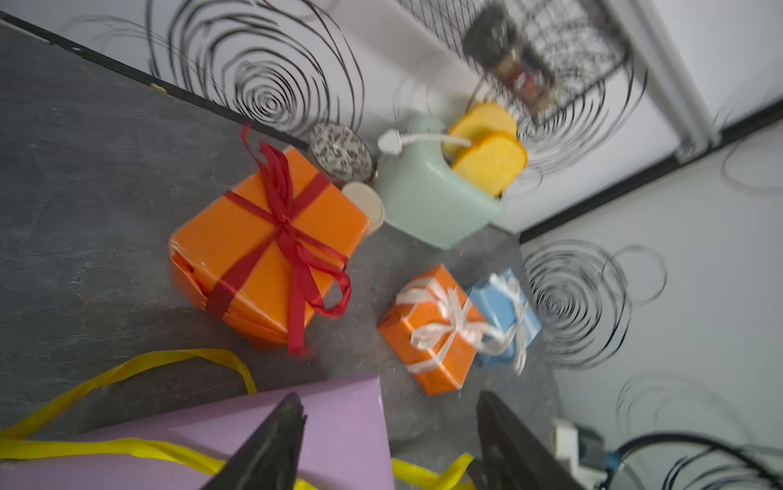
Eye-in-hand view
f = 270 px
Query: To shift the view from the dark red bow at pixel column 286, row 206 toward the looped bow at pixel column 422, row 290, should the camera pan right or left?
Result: right
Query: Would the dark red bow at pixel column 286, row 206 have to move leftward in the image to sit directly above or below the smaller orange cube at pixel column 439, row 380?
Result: no
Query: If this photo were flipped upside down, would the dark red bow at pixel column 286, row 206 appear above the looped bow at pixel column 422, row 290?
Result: no
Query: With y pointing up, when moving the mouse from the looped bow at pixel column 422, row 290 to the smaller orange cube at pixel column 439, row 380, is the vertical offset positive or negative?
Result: negative
